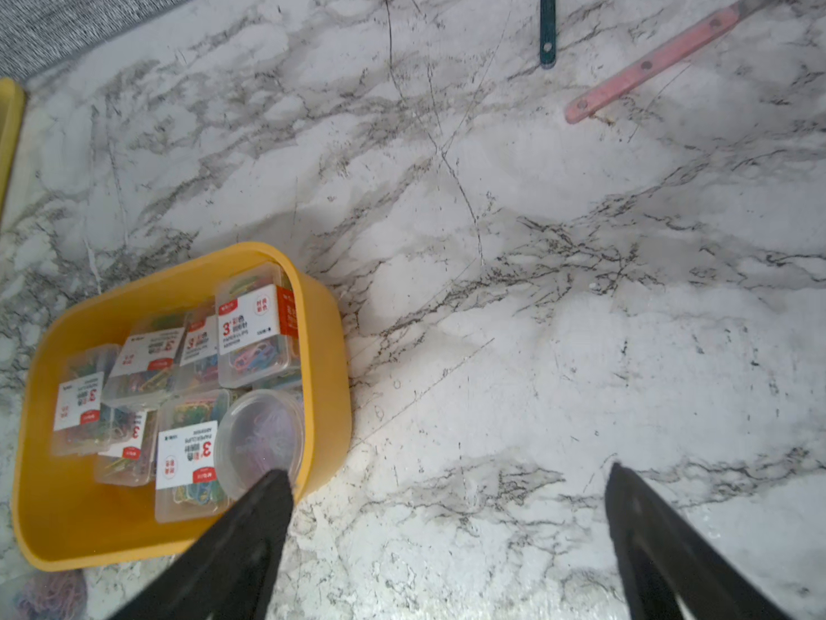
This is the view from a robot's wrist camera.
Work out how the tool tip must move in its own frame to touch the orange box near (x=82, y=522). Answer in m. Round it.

0.27 meters left / 0.18 meters down / 0.11 meters forward.

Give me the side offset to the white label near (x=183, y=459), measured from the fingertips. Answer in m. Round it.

0.17 meters left.

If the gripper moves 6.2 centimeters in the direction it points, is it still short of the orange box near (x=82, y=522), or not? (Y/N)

Y.

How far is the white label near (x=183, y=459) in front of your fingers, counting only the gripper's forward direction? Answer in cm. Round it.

Roughly 11 centimeters.

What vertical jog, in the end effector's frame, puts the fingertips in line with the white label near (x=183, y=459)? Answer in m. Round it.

0.12 meters down.

